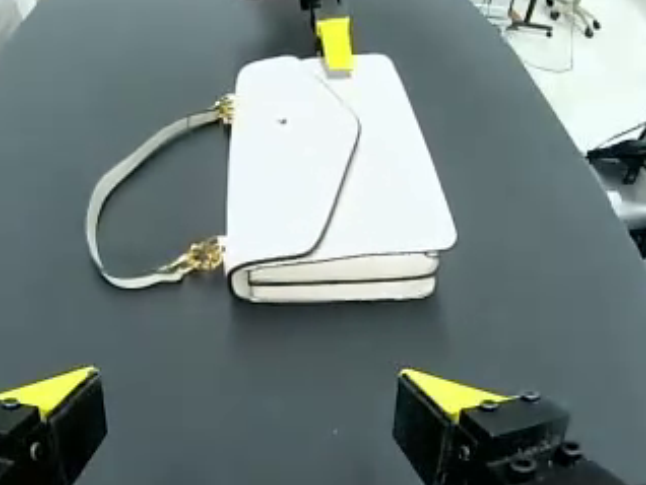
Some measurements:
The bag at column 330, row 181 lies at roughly 0.260 m from the camera.
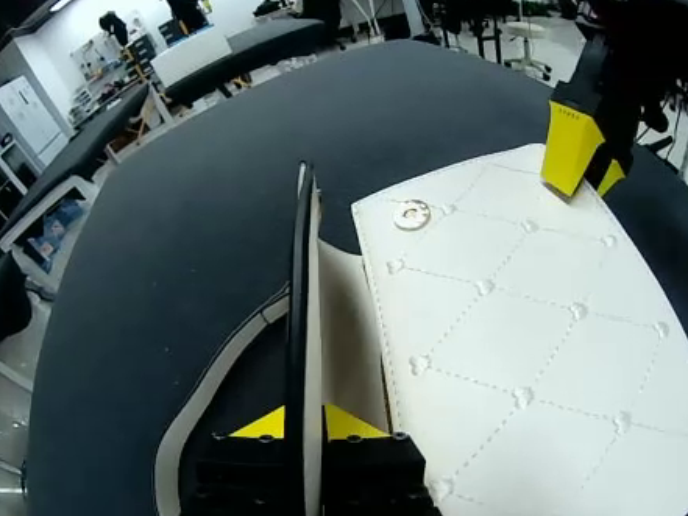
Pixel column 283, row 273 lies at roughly 0.231 m from the camera.
